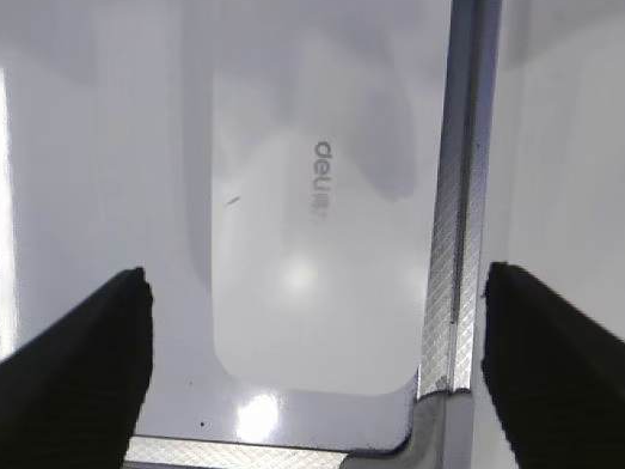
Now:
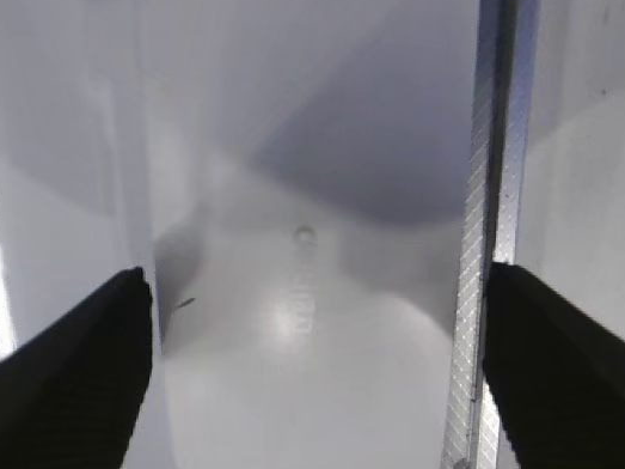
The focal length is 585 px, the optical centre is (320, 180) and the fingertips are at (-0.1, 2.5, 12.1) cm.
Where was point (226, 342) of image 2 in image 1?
[261, 239]
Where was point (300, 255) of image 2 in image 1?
[319, 163]
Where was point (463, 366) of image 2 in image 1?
[444, 292]
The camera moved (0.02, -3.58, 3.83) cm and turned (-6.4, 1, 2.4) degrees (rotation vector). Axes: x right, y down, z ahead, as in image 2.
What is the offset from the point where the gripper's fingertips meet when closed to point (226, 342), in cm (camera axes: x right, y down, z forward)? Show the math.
Match in image 1: (261, 239)
Lens distortion: small
Without the rotation = (261, 239) rotated by (6.4, -1, -2.4) degrees = (252, 176)
Disparity in y = 176 − 342 = -166 px
Pixels from centre = 176 − 180 = -4 px
Depth = (focal length × move down − pixels from centre × move ahead) ÷ disparity = (585 × (-3.58) − (-4) × 3.83) ÷ (-166) = (-2094.3 − (-15.32)) ÷ (-166) = -2078.98 ÷ (-166) = 12.5 cm
Right of the camera = (x − centre x) × depth ÷ focal length = (226 − 320) × 12.5 ÷ 585 = -2.0 cm
Down from the camera = (y − centre y) × depth ÷ focal length = (342 − 180) × 12.5 ÷ 585 = 3.5 cm
Offset = (right, down, depth) − fingertips = (-2.0, 3.5, 12.5) − (-0.1, 2.5, 12.1) = (-1.9, 1.0, 0.4) cm
If I closed now, would that point be between the fingertips? maybe
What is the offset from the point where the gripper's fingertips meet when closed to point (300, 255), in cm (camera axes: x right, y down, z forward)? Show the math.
Match in image 1: (319, 163)
Lens distortion: small
Without the rotation = (319, 163) rotated by (6.4, -1, -2.4) degrees = (307, 97)
Disparity in y = 97 − 255 = -158 px
Pixels from centre = 97 − 180 = -83 px
Depth = (focal length × move down − pixels from centre × move ahead) ÷ disparity = (585 × (-3.58) − (-83) × 3.83) ÷ (-158) = (-2094.3 − (-317.89)) ÷ (-158) = -1776.41 ÷ (-158) = 11.2 cm
Right of the camera = (x − centre x) × depth ÷ focal length = (300 − 320) × 11.2 ÷ 585 = -0.4 cm
Down from the camera = (y − centre y) × depth ÷ focal length = (255 − 180) × 11.2 ÷ 585 = 1.4 cm
Offset = (right, down, depth) − fingertips = (-0.4, 1.4, 11.2) − (-0.1, 2.5, 12.1) = (-0.3, -1.1, -0.9) cm
If I closed now, would that point be between the fingertips? maybe
